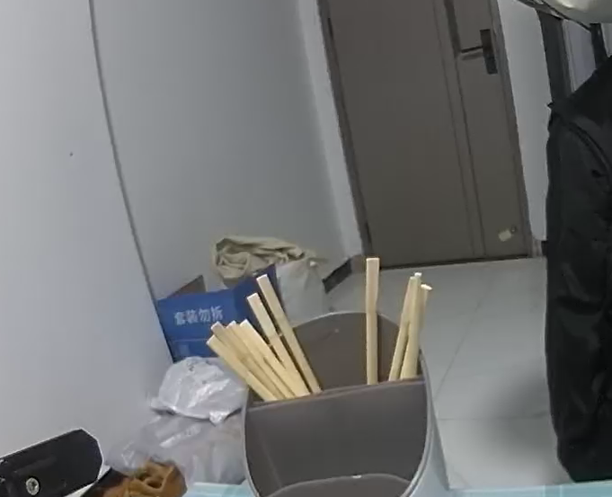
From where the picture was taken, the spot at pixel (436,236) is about 2655 mm away.
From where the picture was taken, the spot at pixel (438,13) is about 2362 mm away.
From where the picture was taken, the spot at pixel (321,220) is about 2611 mm away.
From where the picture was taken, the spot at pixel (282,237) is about 2289 mm away.
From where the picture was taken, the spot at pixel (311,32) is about 2605 mm away.
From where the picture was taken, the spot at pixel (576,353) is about 467 mm away.
